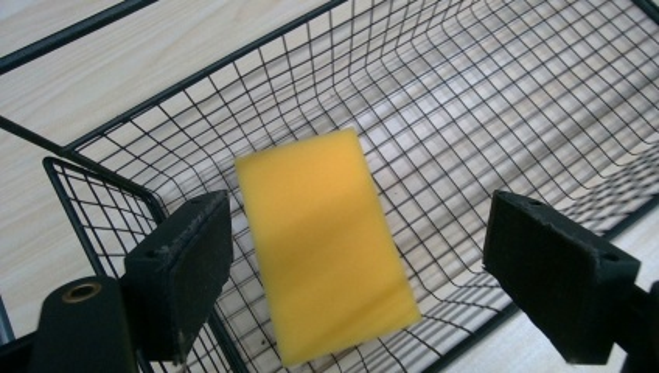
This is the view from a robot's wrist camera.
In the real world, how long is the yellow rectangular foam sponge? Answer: approx. 4.0in
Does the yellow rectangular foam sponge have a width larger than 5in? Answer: no
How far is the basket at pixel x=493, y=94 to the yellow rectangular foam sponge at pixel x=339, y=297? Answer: approx. 6.6in
